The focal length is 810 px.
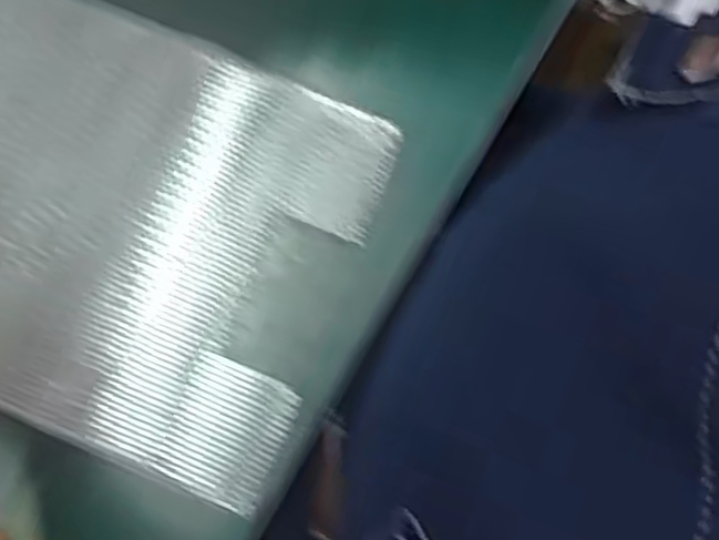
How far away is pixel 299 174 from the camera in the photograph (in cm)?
39.9

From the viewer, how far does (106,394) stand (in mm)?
361

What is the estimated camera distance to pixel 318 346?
0.384 metres

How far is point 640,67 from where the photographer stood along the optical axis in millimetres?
273

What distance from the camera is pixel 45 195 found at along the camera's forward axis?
1.223ft

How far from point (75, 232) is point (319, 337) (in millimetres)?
127

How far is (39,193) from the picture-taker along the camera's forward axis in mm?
372

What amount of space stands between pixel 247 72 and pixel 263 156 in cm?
4.3

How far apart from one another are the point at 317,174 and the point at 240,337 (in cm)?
8.9

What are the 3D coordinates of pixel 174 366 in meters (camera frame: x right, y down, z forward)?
(-0.087, 0.046, 0.372)

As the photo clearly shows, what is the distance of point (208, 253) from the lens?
385 millimetres

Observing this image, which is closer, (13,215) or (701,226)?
(701,226)

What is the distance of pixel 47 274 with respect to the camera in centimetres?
36.3

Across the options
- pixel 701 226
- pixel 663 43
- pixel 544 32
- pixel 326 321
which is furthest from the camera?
pixel 544 32

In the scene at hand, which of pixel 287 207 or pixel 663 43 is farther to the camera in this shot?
pixel 287 207

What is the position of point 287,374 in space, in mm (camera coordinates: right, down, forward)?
(-35, 49, 379)

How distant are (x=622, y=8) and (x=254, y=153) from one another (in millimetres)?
350

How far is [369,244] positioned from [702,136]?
0.173 metres

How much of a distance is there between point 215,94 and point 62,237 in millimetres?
104

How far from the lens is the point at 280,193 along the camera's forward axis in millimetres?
397

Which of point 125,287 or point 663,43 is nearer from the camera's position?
point 663,43

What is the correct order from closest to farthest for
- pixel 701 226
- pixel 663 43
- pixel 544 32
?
pixel 701 226 < pixel 663 43 < pixel 544 32

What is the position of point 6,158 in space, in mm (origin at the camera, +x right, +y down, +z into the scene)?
(-172, -55, 371)
